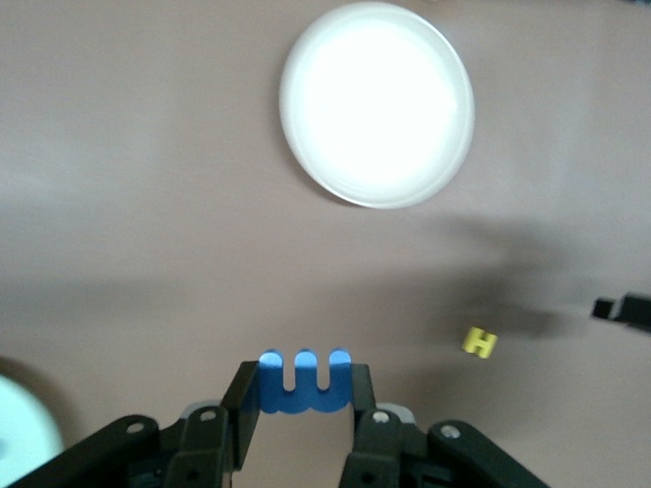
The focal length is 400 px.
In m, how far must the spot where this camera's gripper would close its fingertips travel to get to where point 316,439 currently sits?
0.328

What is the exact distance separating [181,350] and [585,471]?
1.856ft

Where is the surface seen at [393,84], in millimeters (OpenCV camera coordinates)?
(68, -173, 416)

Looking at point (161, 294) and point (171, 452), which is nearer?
point (171, 452)

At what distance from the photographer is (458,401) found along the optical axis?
0.486 meters

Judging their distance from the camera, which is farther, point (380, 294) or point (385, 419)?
point (380, 294)

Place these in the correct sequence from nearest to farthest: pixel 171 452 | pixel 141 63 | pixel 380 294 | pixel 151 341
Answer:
1. pixel 171 452
2. pixel 141 63
3. pixel 151 341
4. pixel 380 294

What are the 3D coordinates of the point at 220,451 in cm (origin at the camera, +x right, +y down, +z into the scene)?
(-2.6, 4.9, 9.3)

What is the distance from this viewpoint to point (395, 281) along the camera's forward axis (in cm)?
44.9

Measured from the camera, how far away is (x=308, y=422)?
1.468ft

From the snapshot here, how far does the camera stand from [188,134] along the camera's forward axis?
15.17 inches

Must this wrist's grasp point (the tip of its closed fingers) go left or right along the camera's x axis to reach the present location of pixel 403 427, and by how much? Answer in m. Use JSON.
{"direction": "right", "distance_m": 0.033}

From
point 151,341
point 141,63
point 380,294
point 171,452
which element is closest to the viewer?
point 171,452

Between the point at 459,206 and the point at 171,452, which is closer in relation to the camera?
the point at 171,452

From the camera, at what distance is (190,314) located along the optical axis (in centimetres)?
40.6

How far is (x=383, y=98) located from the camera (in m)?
0.416

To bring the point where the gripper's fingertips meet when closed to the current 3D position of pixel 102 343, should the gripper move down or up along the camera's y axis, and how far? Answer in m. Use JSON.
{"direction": "down", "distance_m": 0.032}

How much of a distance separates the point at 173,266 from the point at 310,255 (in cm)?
14.1

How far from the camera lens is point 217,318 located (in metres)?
0.412

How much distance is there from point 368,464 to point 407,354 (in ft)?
1.282

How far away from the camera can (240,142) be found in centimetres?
39.7

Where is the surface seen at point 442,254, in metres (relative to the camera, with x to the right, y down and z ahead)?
(0.132, 0.007, 0.457)

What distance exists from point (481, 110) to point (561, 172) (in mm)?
132

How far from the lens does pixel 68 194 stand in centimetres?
36.9

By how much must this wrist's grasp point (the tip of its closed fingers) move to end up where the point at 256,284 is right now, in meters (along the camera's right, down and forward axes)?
(-0.065, -0.024, 0.252)

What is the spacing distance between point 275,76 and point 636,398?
0.634 metres

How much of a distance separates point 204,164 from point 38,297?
203mm
